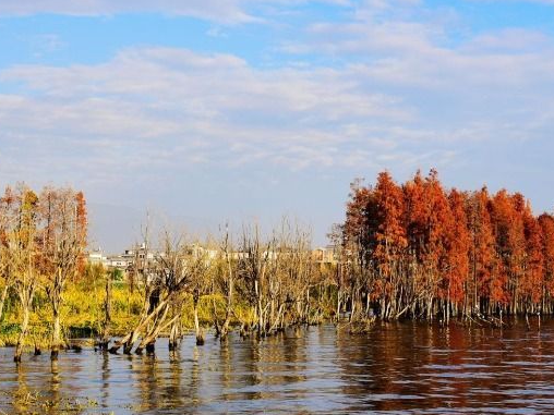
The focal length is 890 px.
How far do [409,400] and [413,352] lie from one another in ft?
68.4

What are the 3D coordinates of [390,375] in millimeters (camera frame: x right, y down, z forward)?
(5010, 7416, 39946)

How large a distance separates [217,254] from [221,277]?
2.82m

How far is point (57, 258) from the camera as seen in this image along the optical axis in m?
38.3

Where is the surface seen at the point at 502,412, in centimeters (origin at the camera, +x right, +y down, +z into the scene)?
(740, 675, 3005)

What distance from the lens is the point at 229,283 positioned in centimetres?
5101

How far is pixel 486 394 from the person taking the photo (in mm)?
34597

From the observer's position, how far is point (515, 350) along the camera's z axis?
2290 inches

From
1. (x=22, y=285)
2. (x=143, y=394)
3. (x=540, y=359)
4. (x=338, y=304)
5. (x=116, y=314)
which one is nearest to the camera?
(x=143, y=394)

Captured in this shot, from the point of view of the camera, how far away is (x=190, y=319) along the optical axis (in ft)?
226

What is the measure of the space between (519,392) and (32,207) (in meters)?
24.0

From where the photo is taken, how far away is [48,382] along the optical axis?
3213cm

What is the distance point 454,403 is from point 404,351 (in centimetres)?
2145

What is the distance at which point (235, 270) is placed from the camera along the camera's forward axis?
61.4 meters

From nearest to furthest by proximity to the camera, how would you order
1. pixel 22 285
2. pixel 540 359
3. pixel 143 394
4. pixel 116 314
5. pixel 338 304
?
pixel 143 394, pixel 22 285, pixel 540 359, pixel 116 314, pixel 338 304

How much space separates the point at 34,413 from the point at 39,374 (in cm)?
945

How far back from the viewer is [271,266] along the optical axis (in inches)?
2346

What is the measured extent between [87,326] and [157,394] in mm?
27386

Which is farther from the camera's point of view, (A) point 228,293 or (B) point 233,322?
(B) point 233,322

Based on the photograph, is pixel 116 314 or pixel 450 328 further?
pixel 450 328

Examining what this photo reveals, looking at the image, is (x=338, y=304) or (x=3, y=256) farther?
(x=338, y=304)

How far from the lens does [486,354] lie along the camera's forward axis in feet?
176

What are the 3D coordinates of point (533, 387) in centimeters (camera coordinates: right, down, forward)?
(1057, 741, 3763)
